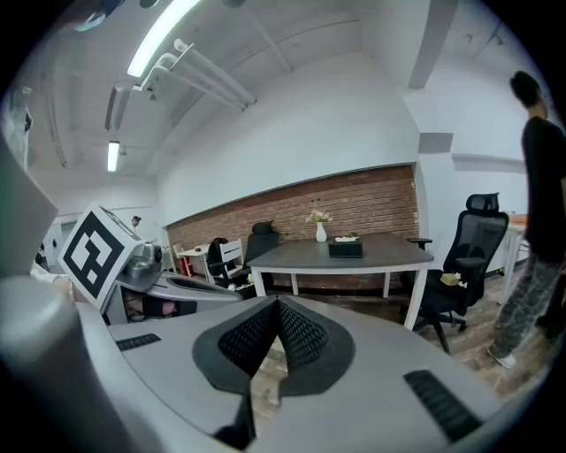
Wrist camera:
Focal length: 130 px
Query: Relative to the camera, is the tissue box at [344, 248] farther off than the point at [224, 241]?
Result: No.
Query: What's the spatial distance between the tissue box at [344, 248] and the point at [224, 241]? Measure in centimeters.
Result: 152.1 centimeters.
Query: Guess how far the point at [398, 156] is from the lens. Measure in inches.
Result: 37.1 inches.
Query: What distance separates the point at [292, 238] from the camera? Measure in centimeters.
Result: 166.6 centimeters.
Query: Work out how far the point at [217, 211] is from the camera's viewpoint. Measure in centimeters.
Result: 217.3 centimeters.
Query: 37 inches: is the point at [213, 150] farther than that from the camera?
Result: Yes.
